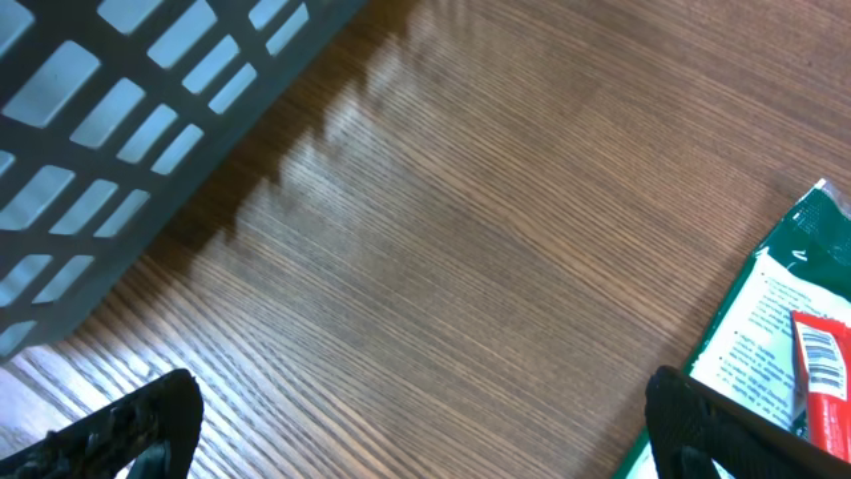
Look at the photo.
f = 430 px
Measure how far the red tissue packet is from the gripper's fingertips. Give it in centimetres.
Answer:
21.2
